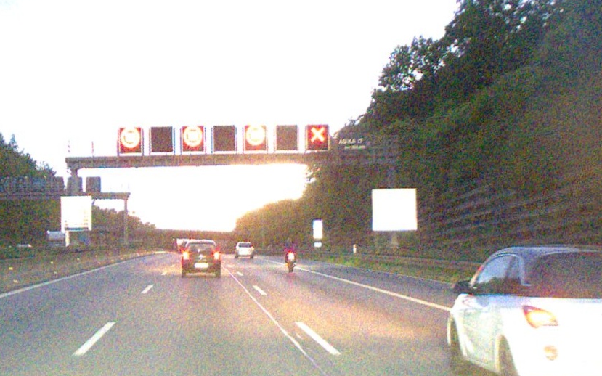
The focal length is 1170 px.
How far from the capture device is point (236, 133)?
71416 mm

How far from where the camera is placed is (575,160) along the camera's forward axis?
47583 mm

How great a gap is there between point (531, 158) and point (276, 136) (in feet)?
72.8

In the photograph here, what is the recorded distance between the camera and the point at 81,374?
1315 centimetres

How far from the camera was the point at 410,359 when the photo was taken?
15401 millimetres

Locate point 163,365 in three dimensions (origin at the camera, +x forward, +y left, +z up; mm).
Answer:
(14250, 1690, -2073)

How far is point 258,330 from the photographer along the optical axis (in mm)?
19887

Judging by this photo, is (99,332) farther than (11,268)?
No

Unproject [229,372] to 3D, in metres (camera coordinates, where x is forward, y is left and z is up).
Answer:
(13.50, 0.82, -2.04)

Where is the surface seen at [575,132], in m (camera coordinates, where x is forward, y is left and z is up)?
(47.93, -10.98, 2.10)

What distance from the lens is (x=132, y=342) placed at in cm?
1735

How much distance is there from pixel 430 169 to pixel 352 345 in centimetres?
6078

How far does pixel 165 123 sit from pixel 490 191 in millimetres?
21165

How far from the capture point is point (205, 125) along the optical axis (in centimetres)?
7114

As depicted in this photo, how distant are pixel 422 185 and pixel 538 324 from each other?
6897cm

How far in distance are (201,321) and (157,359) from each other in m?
6.98

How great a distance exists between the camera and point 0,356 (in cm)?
1537

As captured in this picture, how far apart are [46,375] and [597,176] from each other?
3492 cm

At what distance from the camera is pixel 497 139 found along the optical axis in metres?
61.4
